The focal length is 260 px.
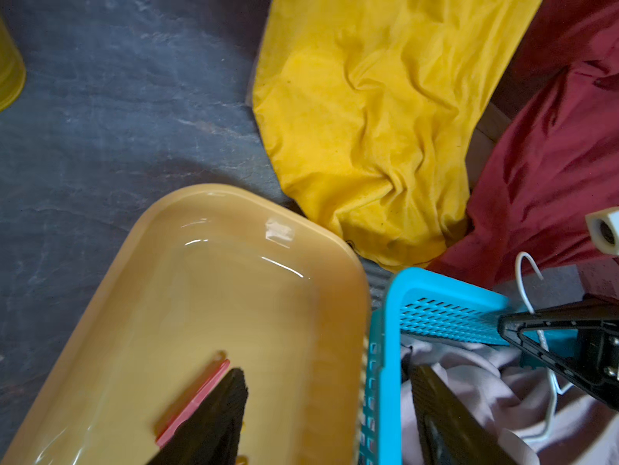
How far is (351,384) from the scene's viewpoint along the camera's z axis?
183mm

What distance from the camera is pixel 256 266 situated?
0.231 metres

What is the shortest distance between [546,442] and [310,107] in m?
0.358

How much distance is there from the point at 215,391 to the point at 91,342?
9.3cm

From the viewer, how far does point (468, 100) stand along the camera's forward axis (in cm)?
31.6

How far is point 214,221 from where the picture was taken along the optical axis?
19.8cm

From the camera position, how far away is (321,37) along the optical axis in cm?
23.6

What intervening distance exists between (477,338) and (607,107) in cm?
35.1

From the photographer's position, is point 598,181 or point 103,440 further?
point 598,181

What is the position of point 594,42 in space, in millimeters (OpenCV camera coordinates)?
(339, -211, 282)

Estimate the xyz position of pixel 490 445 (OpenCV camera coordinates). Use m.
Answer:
(0.043, 0.047, 0.058)

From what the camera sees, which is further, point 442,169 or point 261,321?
point 442,169

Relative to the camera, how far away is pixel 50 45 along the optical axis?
216 mm

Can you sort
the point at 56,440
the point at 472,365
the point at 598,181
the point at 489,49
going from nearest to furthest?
1. the point at 56,440
2. the point at 472,365
3. the point at 489,49
4. the point at 598,181

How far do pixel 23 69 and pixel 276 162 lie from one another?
187mm

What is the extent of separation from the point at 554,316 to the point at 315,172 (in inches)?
9.49

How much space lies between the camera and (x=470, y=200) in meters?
0.331

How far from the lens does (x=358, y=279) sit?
20.4 cm

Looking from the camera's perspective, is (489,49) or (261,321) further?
(489,49)

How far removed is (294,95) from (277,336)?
0.686 feet

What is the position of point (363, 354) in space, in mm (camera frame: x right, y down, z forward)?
(38, 80, 181)

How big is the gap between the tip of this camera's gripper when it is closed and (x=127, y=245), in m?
0.118

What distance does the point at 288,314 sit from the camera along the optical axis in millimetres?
232

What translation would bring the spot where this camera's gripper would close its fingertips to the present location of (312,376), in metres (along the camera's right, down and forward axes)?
(-0.004, 0.062, 0.123)

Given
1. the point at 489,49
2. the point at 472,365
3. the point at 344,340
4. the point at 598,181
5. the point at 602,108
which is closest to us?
the point at 344,340

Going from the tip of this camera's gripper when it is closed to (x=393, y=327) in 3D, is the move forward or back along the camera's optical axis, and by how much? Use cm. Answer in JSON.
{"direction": "forward", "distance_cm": 5.9}

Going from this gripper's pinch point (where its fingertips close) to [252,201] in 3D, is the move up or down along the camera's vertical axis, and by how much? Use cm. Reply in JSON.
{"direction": "up", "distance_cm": 6.9}
